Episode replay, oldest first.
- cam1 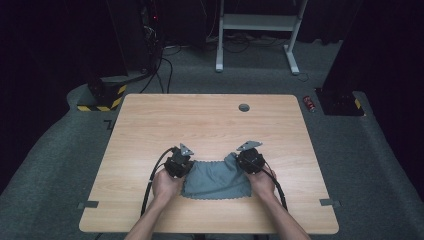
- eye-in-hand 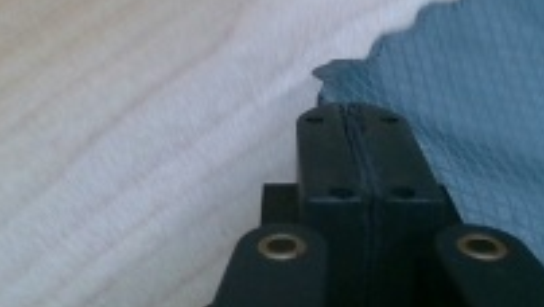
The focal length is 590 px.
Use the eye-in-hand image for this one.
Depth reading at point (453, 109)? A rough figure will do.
4 inches
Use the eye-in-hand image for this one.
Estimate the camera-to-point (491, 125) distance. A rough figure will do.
4 inches
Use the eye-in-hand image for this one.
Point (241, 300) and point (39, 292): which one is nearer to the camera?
Point (241, 300)
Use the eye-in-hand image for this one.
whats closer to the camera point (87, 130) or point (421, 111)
Point (421, 111)
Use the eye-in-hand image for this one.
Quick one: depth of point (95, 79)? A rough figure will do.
5 inches
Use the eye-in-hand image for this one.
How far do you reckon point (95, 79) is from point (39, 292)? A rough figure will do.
2 inches
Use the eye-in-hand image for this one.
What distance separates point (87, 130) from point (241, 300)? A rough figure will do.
3 inches
